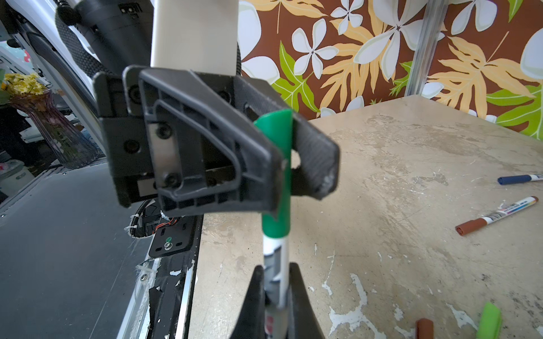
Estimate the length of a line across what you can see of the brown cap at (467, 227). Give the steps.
Actual span ≈ 4.4 cm
Edge pixels: (457, 232), (485, 220)
Span in the image = √((485 - 457)² + (232 - 220)²) = 30 px
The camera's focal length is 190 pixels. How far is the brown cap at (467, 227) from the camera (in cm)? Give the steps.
Depth = focal length × actual span / span in the image = 190 × 4.4 / 30 = 27.9 cm
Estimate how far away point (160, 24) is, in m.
0.104
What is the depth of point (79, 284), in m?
0.311
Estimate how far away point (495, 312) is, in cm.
19.9
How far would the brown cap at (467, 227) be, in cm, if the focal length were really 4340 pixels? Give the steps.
Depth = focal length × actual span / span in the image = 4340 × 4.4 / 30 = 636.5 cm
